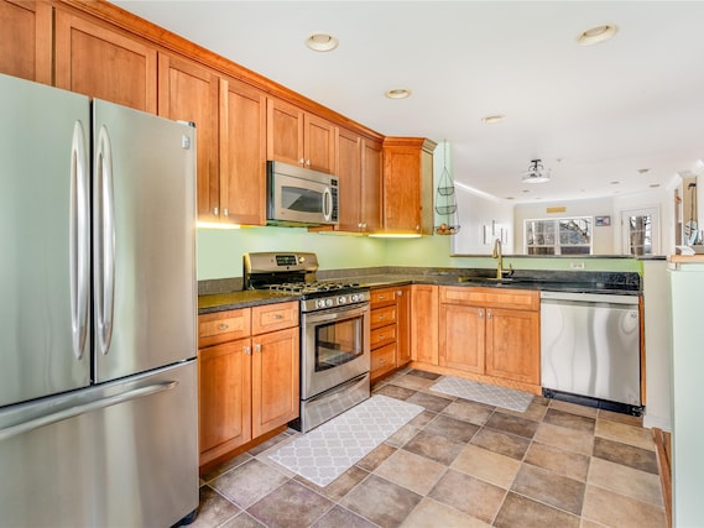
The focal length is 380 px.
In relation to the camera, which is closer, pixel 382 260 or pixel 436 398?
pixel 436 398

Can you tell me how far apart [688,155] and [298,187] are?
5219 mm

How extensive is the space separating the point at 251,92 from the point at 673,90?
308 centimetres

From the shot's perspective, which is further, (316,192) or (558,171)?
(558,171)

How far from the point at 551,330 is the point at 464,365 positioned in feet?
2.72

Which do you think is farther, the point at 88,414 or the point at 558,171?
the point at 558,171

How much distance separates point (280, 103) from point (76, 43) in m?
1.31

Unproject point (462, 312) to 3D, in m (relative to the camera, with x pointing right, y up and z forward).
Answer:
(1.04, -0.46, 3.64)

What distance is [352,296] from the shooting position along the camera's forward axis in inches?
116

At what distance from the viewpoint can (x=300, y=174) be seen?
2.88m

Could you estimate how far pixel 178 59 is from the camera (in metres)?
2.15

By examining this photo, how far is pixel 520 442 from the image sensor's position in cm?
249

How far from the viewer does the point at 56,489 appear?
1249mm

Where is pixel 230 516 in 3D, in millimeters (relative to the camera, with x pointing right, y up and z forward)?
(-569, -1180, 1753)

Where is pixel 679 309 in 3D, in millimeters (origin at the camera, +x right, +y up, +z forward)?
(1220, -171, 1457)

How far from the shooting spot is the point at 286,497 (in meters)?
1.90

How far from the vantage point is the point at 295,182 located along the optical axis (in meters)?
2.84

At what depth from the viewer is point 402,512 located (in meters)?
1.81

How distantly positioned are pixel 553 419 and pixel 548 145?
3.08 meters

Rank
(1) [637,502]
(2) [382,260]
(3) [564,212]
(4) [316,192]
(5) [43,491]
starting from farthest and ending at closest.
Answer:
(3) [564,212], (2) [382,260], (4) [316,192], (1) [637,502], (5) [43,491]

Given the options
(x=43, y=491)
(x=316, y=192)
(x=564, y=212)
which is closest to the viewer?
(x=43, y=491)

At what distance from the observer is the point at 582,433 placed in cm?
263

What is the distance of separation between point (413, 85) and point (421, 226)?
1635 millimetres
